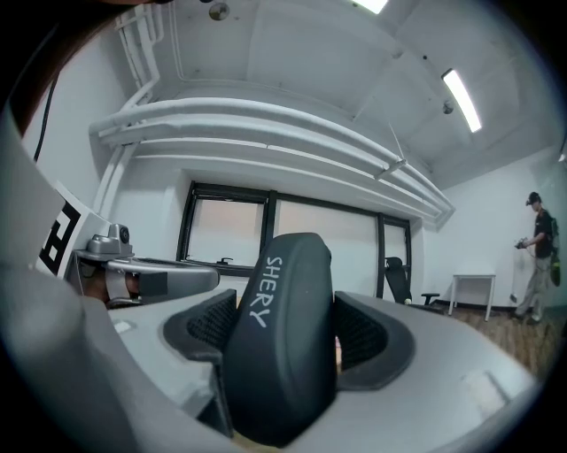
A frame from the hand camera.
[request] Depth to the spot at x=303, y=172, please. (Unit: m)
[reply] 1.326
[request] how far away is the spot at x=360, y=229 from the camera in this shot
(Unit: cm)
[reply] 180.1
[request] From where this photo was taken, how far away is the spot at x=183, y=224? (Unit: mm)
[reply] 1196
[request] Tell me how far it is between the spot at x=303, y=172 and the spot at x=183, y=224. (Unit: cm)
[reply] 135.1
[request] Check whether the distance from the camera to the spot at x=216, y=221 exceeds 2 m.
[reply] No
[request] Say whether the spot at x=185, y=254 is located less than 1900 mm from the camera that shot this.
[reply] Yes
